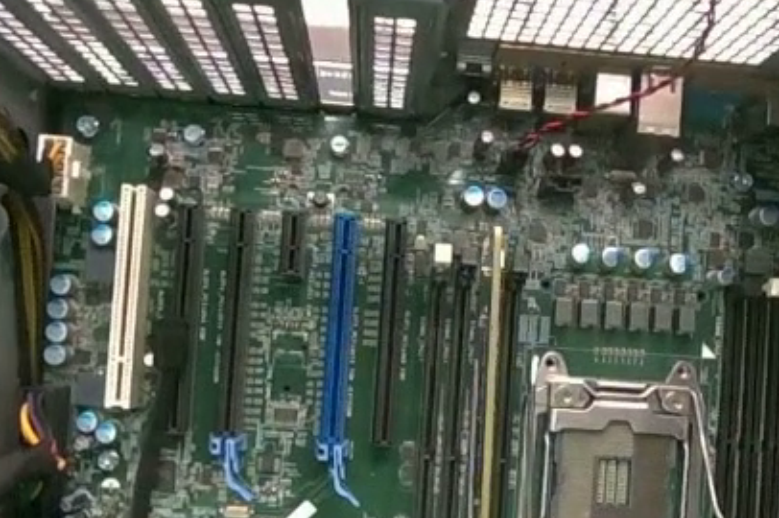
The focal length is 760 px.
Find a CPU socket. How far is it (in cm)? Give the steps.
Pixel: (613, 459)
Edges: (523, 474), (701, 484)
Apparent size = sqrt((701 - 523)^2 + (484 - 474)^2) = 178 px
Real size: about 7.6 cm
Distance from the camera = focal length * real size / apparent size = 760 * 7.6 / 178 = 32.4 cm
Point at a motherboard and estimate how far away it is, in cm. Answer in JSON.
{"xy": [375, 346], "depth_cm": 30.9}
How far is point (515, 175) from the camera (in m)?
0.316
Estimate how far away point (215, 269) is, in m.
0.305
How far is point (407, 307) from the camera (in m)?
0.310
